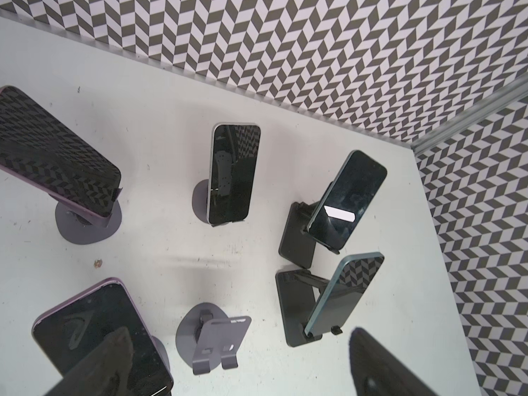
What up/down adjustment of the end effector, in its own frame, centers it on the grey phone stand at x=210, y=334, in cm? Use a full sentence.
The TCP, moving up or down in gripper coordinates to center on the grey phone stand at x=210, y=334, needs to go 16.7 centimeters down.

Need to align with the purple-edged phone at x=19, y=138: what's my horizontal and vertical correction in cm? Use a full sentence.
Along its own axes, the gripper should go toward the purple-edged phone at x=19, y=138 by 19.7 centimeters to the left and 3.6 centimeters up.

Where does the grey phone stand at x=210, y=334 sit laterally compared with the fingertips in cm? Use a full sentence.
The side offset from the fingertips to the grey phone stand at x=210, y=334 works out to 2.3 centimeters to the left.

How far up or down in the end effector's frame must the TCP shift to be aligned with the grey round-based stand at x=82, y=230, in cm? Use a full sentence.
In the gripper frame, the vertical correction needed to align with the grey round-based stand at x=82, y=230 is 10.7 centimeters down.

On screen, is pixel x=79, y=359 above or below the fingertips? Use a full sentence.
Pixel x=79, y=359 appears below the fingertips in the photo.

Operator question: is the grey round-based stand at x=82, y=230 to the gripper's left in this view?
yes

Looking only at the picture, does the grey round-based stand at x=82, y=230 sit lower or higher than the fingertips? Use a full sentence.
In the picture, the grey round-based stand at x=82, y=230 appears higher than the fingertips.

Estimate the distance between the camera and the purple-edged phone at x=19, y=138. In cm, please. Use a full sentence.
The estimated depth of the purple-edged phone at x=19, y=138 from the camera is 22.1 centimeters.

